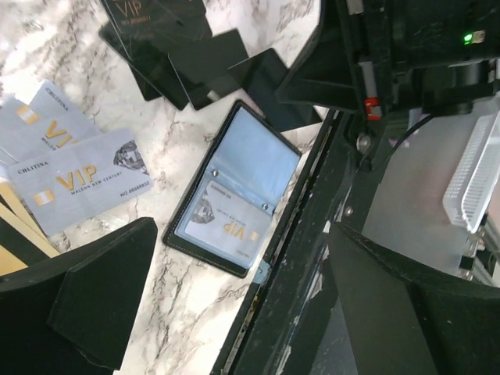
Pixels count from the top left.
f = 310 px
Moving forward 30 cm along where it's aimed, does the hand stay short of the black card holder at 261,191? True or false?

false

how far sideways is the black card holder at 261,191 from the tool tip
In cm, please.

1.6 right

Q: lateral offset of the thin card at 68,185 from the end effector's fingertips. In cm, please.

12.9 left

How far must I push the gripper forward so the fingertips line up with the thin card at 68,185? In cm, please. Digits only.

6.5

